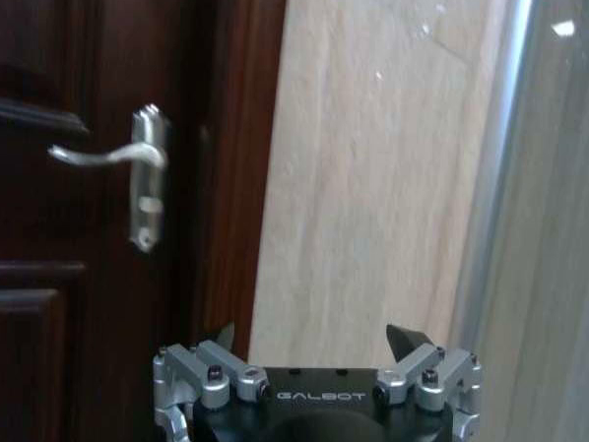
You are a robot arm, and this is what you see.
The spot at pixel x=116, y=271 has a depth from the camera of 41 centimetres.
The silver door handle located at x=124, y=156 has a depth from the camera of 37 centimetres.
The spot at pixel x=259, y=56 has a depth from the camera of 37 centimetres.
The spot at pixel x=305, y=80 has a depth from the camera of 43 centimetres.
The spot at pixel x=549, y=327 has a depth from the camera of 57 centimetres.
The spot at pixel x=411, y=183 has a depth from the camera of 56 centimetres.
